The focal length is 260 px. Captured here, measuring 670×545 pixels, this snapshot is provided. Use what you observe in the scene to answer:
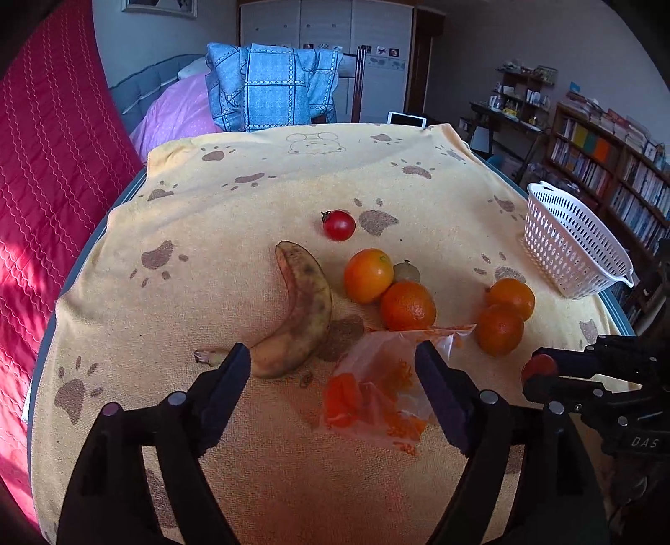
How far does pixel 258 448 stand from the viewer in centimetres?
11.9

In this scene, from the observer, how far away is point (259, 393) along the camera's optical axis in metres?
0.144

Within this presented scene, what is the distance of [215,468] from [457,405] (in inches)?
5.21

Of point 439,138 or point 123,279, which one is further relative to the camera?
point 439,138

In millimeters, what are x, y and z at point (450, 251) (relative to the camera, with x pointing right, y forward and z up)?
(120, 243, 26)

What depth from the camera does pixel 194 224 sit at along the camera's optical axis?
245mm

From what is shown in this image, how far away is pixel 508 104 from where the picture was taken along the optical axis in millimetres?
1902

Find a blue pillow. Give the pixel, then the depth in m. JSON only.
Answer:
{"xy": [272, 84], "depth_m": 0.517}

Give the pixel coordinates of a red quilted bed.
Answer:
[46, 176]

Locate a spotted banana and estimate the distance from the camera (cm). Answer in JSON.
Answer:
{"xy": [302, 310], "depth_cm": 16.0}

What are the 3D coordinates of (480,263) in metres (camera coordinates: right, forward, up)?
(0.152, 0.234, 0.014)

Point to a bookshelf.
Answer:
[607, 168]

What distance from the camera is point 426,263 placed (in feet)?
0.751

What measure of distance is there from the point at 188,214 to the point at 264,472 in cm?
26.4

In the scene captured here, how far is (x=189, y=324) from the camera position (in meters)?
0.173

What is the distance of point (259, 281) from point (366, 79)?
12.247ft

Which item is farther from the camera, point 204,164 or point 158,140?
point 158,140

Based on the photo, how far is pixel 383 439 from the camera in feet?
0.338

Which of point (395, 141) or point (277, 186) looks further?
point (395, 141)

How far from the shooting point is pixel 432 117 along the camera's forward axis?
12.979 ft

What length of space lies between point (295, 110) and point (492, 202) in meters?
0.541
